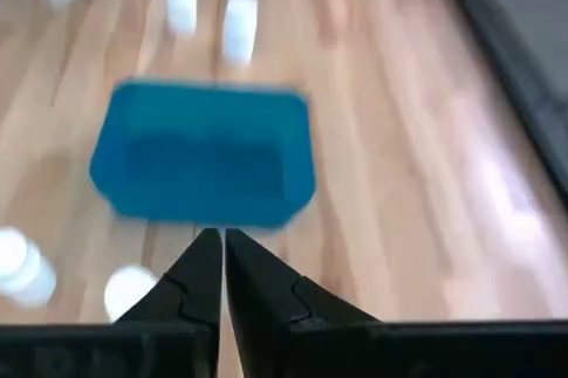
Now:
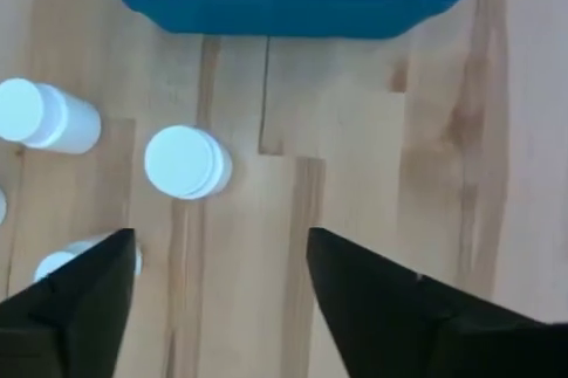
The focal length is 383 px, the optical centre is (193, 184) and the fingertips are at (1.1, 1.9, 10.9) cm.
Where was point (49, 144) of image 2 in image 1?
[20, 286]
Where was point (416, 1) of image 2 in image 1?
[285, 202]
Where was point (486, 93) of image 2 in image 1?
[338, 269]
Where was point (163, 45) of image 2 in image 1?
[115, 224]
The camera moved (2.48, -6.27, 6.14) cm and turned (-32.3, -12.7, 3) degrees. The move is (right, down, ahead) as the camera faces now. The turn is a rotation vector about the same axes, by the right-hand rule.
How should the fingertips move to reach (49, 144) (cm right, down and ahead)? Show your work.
In image 1: (20, 286)
Lens distortion: small
Corrected for the turn = (20, 286) rotated by (32.3, 12.7, -3) degrees = (115, 70)
Disparity in y = 70 − 144 = -74 px
Pixels from centre = 70 − 184 = -114 px
Depth = (focal length × move down − pixels from centre × move ahead) / disparity = (383 × (-6.27) − (-114) × 6.14) / (-74) = (-2401.41 − (-699.96)) / (-74) = -1701.45 / (-74) = 23.0 cm
Right of the camera = (x − centre x) × depth / focal length = (49 − 193) × 23.0 / 383 = -8.6 cm
Down from the camera = (y − centre y) × depth / focal length = (144 − 184) × 23.0 / 383 = -2.4 cm
From the fingertips = (right, down, depth) − fingertips = (-8.6, -2.4, 23.0) − (1.1, 1.9, 10.9) = (-9.7, -4.3, 12.1) cm
Is that point where the fingertips would close? no
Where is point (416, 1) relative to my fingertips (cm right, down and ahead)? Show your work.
In image 1: (285, 202)
Lens distortion: small
Corrected for the turn = (285, 202) rotated by (32.3, 12.7, -3) degrees = (402, -54)
Disparity in y = -54 − 1 = -55 px
Pixels from centre = -54 − 184 = -238 px
Depth = (focal length × move down − pixels from centre × move ahead) / disparity = (383 × (-6.27) − (-238) × 6.14) / (-55) = (-2401.41 − (-1461.32)) / (-55) = -940.09 / (-55) = 17.1 cm
Right of the camera ≈ 10.1 cm
Down from the camera ≈ -8.3 cm
From the fingertips = (right, down, depth) − fingertips = (10.1, -8.3, 17.1) − (1.1, 1.9, 10.9) = (9.0, -10.2, 6.2) cm
Is that point where the fingertips would close? no
